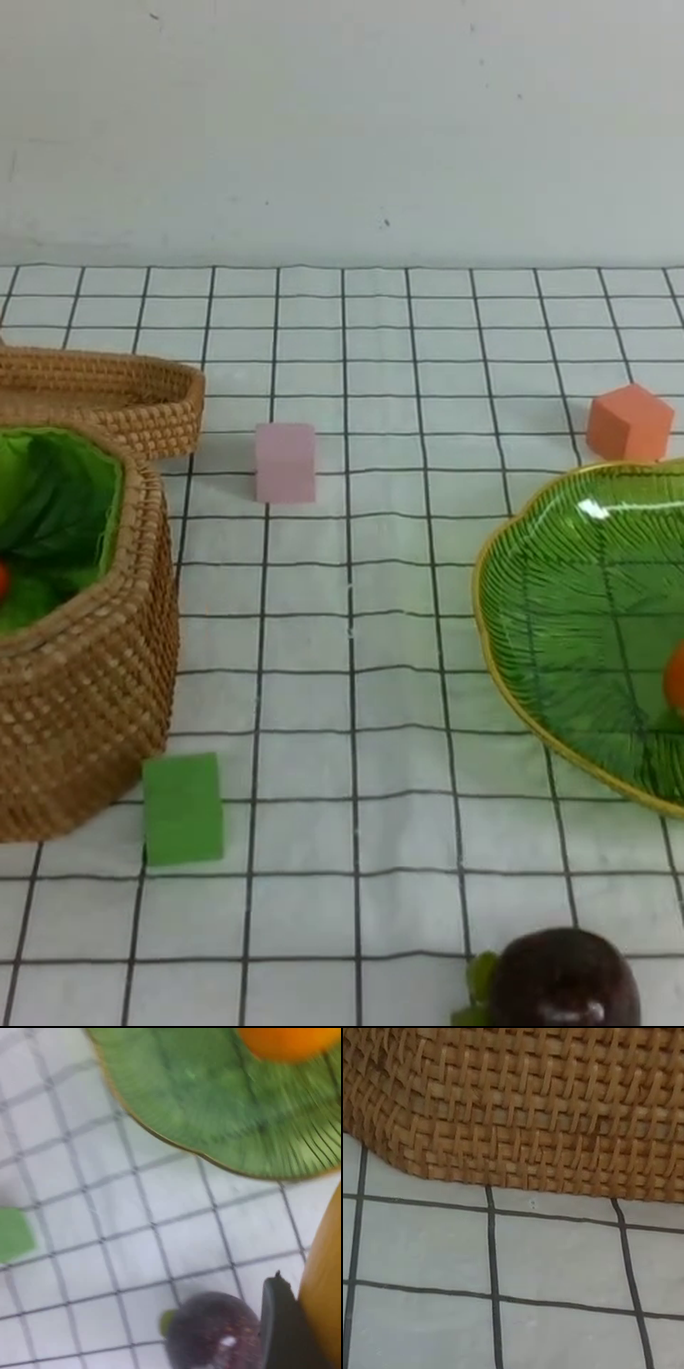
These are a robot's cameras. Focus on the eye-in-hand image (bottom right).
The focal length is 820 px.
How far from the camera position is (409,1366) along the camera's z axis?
262 mm

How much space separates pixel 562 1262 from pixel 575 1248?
0.010 meters

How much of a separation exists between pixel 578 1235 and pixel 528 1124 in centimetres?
5.0

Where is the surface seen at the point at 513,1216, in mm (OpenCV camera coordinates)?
(0, 7, 325)

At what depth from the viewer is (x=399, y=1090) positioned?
29.6 centimetres

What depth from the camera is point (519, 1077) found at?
0.956 ft

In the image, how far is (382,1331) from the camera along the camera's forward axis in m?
0.269

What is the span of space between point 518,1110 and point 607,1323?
0.082 metres

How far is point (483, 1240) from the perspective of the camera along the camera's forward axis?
12.28 inches

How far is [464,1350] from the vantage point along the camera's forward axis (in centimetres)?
27.1

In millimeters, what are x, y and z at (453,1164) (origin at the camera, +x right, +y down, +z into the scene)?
(-23, -13, 319)

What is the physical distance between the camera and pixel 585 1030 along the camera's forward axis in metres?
0.281

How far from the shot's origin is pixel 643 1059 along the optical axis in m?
0.291

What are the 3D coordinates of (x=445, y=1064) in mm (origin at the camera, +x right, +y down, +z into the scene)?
(-23, -46, 285)

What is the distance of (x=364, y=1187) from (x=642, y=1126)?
0.105m

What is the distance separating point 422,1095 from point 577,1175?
0.234ft

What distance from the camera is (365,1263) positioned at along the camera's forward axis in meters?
0.289
